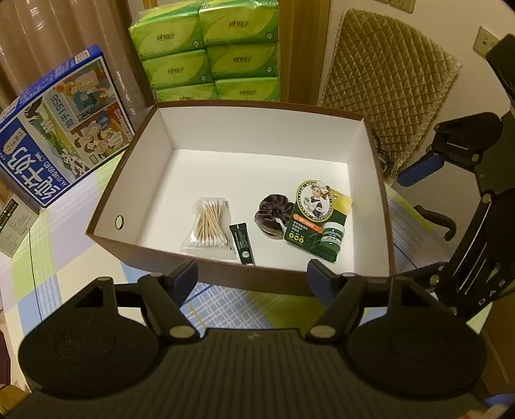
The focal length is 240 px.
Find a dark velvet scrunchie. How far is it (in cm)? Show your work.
Location: (276, 205)
Edge pixels: (265, 233), (281, 194)
Size in the image = sqrt((281 - 265)^2 + (233 - 194)^2) = 42 px
Actual size ≈ 6.0 cm
Depth = focal length * actual size / size in the image = 240 * 6.0 / 42 = 34.3 cm
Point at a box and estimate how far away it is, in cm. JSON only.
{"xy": [68, 122], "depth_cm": 32.5}
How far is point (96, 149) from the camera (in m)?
0.409
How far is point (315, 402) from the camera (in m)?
0.037
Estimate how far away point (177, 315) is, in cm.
7.0
